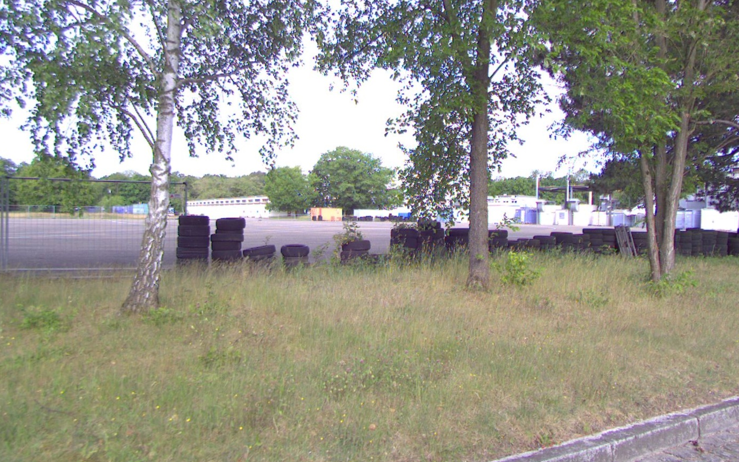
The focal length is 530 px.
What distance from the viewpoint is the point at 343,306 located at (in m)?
6.45

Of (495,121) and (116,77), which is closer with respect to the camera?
(116,77)

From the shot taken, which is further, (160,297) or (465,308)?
(465,308)

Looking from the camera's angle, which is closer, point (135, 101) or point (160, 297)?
point (135, 101)

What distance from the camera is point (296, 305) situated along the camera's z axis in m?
6.44

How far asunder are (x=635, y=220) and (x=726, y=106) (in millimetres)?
3106

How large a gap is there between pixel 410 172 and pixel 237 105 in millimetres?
4575

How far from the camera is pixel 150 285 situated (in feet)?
20.5

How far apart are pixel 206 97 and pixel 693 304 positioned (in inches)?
313

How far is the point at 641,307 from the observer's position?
7.16 m

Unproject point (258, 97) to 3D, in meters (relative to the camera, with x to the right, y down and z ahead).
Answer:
(-1.79, -2.06, 8.37)

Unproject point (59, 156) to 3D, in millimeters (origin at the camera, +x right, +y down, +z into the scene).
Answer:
(-4096, -946, 6816)

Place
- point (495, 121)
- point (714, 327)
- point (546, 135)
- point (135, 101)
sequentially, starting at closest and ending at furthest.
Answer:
point (135, 101), point (714, 327), point (495, 121), point (546, 135)

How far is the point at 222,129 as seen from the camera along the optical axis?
8.28m

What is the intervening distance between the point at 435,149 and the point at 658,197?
3.96 meters

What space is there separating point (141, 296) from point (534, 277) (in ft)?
19.9

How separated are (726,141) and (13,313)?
1964cm

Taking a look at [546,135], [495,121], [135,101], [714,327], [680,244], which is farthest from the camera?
[680,244]

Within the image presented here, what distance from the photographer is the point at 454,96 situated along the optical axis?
7.47 meters

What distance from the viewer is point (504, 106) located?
28.4ft

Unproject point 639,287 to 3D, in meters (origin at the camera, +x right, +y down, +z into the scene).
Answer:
(4.38, 0.88, 8.74)

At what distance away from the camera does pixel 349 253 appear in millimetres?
11228

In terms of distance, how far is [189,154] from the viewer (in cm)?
733
